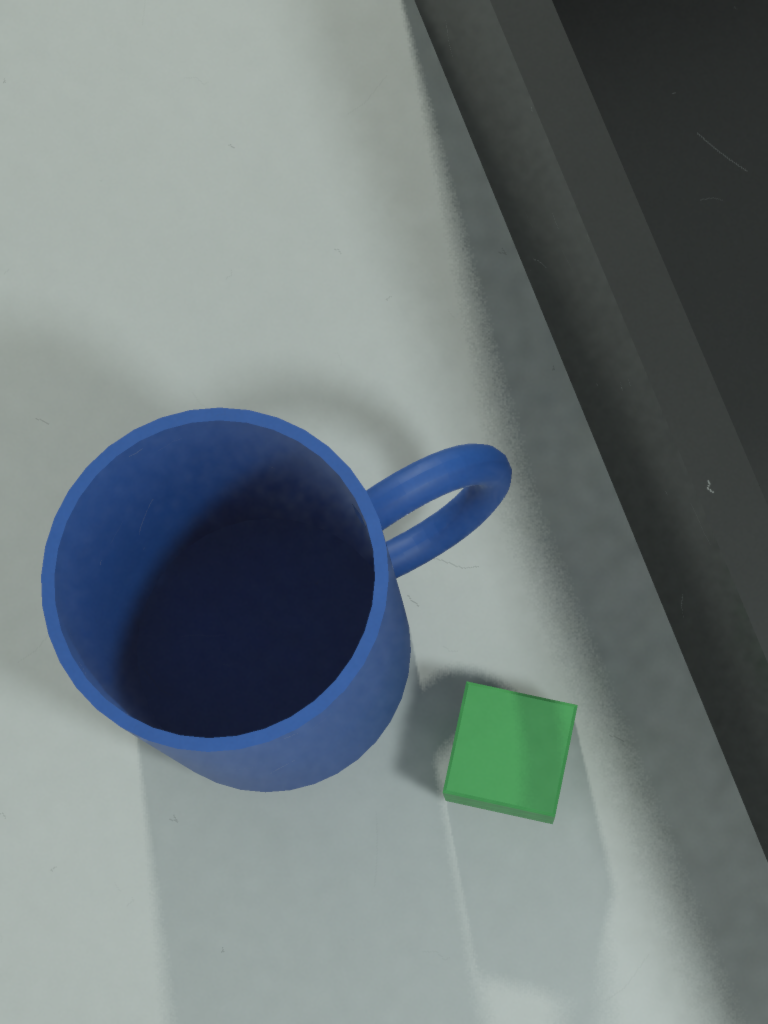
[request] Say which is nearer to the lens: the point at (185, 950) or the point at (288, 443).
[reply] the point at (288, 443)
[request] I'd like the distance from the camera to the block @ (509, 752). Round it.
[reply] about 52 centimeters
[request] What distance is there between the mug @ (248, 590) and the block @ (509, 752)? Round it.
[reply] about 9 centimeters
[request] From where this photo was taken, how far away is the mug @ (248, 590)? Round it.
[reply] about 56 centimeters
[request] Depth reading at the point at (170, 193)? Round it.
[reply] about 59 centimeters
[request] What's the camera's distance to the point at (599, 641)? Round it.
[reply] about 56 centimeters
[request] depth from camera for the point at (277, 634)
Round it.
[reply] about 56 centimeters
